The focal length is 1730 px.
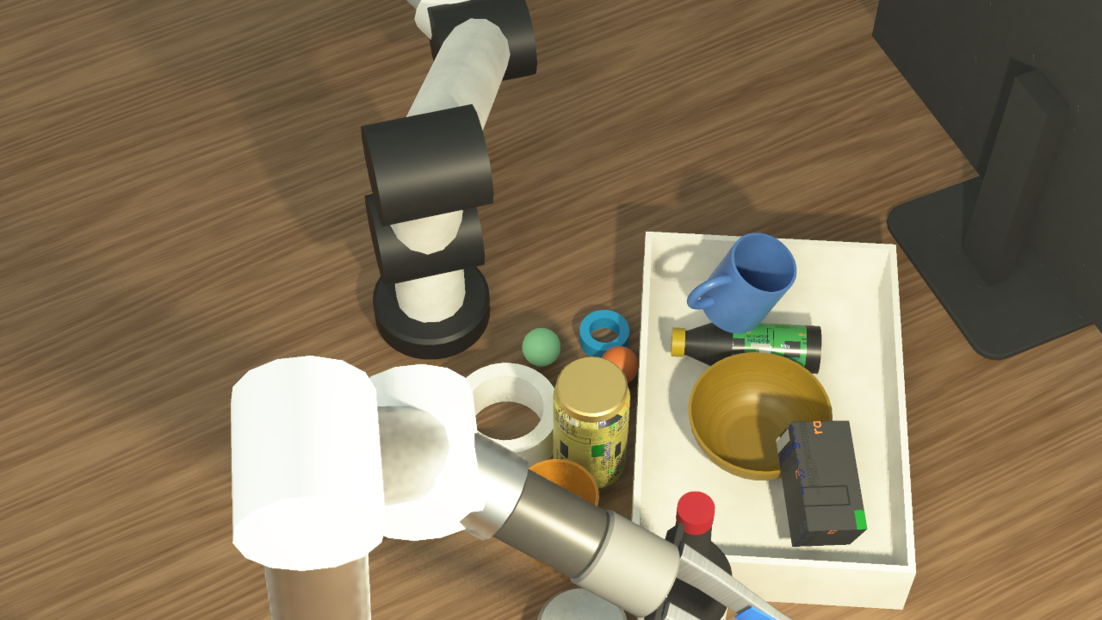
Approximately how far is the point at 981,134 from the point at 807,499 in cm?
46.9

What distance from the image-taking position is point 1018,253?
71.49 inches

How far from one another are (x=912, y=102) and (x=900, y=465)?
0.538 meters

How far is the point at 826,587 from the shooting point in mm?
1612

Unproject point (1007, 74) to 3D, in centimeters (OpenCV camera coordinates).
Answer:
(45.4, -23.4, 171.9)

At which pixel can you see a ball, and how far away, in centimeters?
[541,347], 177.0 centimeters

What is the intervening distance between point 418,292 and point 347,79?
39.9cm

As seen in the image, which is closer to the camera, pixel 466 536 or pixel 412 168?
pixel 412 168

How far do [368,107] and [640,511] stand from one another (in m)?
0.616

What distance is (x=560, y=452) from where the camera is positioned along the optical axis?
1.676m

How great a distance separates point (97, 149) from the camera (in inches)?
77.76

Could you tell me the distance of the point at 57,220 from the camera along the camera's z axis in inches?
75.39

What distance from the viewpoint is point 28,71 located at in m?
2.046

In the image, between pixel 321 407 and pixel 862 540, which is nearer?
pixel 321 407

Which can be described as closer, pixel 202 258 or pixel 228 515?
pixel 228 515

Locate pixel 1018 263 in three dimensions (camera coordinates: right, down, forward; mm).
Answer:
(504, -51, 1865)

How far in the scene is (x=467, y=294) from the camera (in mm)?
1811

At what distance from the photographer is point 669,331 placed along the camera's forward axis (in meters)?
1.821

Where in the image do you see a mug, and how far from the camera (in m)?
[735, 294], 1.702 m
